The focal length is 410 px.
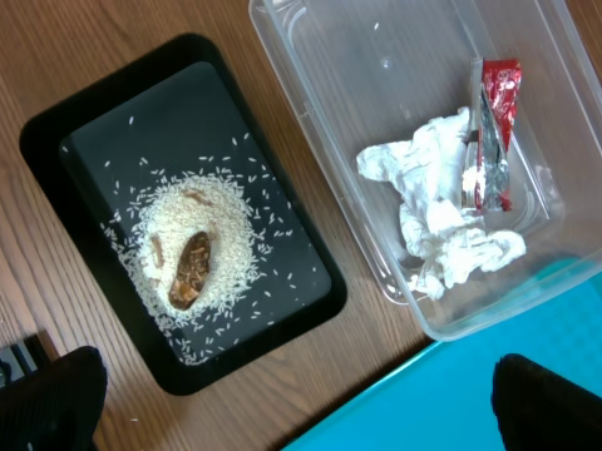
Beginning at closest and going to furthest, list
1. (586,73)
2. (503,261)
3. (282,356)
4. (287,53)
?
(586,73), (503,261), (287,53), (282,356)

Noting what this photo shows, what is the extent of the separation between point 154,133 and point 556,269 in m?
0.390

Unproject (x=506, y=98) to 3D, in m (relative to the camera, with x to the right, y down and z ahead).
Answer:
(0.170, -0.105, 0.335)

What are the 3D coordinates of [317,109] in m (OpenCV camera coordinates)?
(0.015, -0.105, 0.368)

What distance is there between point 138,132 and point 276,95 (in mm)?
130

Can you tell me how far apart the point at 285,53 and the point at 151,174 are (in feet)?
0.537

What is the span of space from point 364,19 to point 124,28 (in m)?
0.217

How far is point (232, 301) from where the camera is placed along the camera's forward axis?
38.5cm

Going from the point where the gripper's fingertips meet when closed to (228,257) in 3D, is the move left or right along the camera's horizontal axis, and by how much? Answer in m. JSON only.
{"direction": "left", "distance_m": 0.066}

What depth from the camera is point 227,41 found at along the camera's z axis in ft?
1.210

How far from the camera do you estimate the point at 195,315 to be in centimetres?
38.4

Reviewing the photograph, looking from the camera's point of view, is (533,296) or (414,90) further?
(414,90)

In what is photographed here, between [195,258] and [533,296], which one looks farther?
[195,258]

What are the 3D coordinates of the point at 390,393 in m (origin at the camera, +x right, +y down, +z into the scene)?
(0.088, 0.165, 0.397)

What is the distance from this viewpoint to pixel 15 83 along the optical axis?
36.4 centimetres

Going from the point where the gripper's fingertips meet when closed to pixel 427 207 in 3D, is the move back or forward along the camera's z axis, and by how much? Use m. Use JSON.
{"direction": "forward", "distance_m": 0.243}

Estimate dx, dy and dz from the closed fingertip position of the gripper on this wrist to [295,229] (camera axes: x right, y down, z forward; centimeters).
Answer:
(-0.4, -3.0, 28.8)

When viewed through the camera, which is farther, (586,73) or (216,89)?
(216,89)

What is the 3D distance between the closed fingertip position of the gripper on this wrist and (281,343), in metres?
0.293

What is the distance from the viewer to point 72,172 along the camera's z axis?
14.58 inches

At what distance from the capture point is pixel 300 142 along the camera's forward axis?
378mm

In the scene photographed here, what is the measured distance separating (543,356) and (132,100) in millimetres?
463

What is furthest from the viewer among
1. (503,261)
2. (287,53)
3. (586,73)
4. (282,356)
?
(282,356)

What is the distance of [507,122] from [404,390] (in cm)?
26.4

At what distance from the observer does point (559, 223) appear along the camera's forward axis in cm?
38.0

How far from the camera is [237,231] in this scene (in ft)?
1.243

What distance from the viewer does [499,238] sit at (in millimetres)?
324
